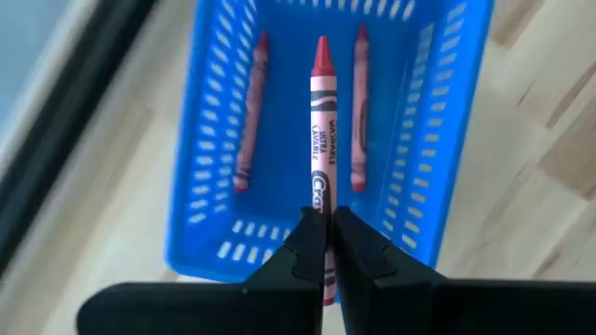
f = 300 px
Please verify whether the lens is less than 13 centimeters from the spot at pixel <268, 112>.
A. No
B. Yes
A
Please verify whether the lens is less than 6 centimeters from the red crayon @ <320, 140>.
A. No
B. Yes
A
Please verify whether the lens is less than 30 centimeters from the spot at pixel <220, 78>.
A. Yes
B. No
A
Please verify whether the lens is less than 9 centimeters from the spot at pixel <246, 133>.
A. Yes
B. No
B
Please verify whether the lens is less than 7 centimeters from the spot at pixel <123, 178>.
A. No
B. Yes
A
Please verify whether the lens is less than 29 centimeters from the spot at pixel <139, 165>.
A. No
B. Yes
B
